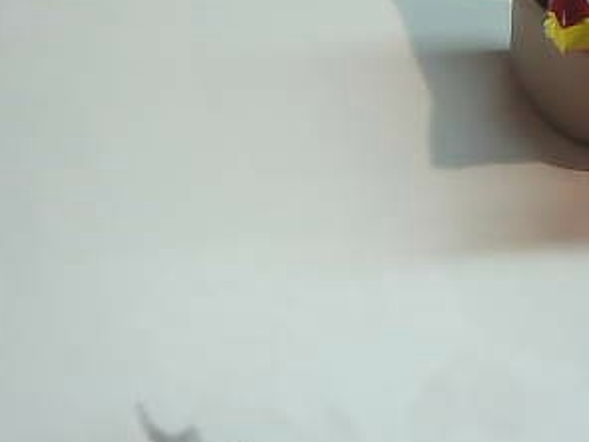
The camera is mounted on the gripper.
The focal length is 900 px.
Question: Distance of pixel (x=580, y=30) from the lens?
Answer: About 294 millimetres from the camera.

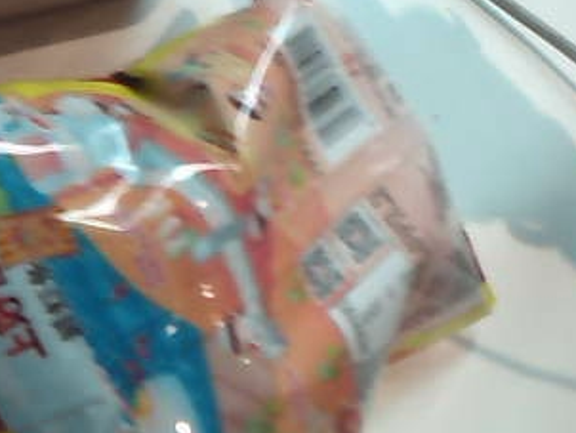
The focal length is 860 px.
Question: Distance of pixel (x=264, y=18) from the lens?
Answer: About 219 millimetres from the camera.

